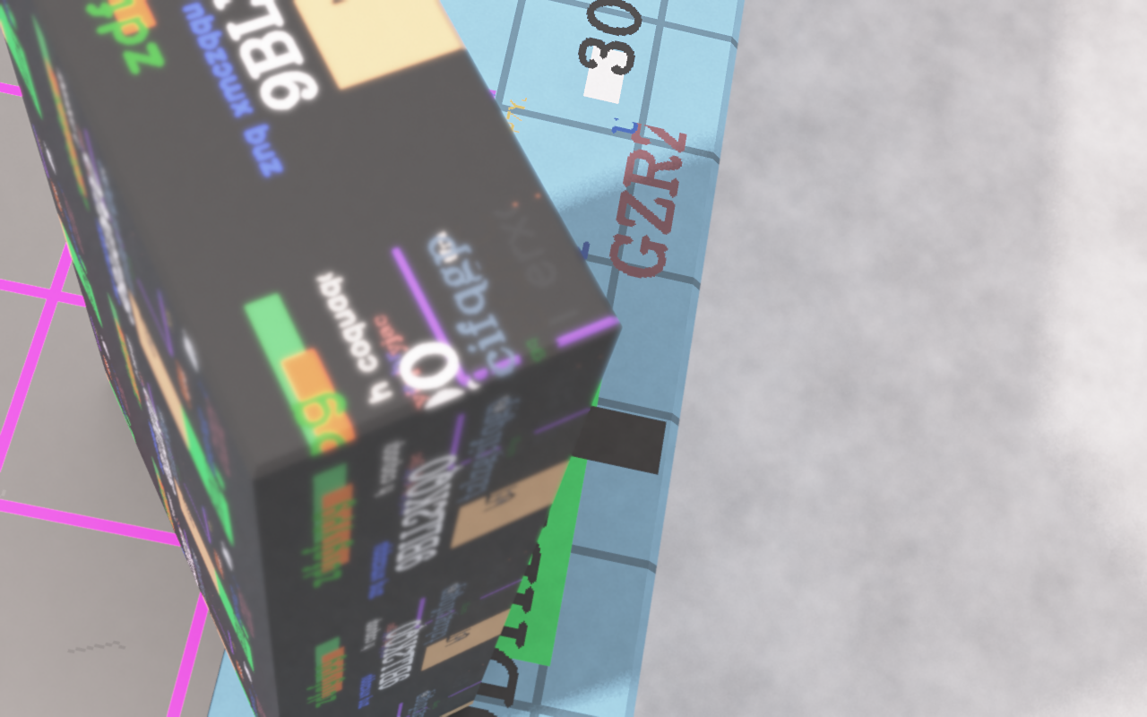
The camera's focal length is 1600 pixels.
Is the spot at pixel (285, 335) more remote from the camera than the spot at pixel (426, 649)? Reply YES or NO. NO
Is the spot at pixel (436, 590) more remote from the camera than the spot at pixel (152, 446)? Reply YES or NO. NO
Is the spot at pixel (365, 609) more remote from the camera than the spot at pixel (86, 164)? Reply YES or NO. YES
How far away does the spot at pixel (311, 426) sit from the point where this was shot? 14.2 cm
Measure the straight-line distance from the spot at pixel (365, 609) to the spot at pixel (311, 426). 6.3 cm
